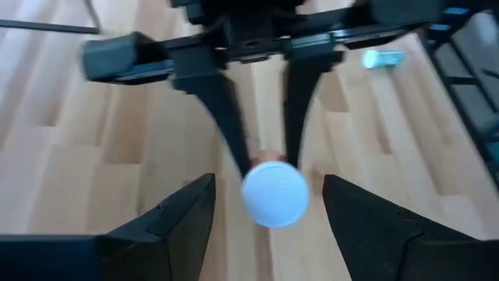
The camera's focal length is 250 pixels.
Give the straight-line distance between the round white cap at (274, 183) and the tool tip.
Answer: About 0.2 centimeters from the round white cap at (274, 183).
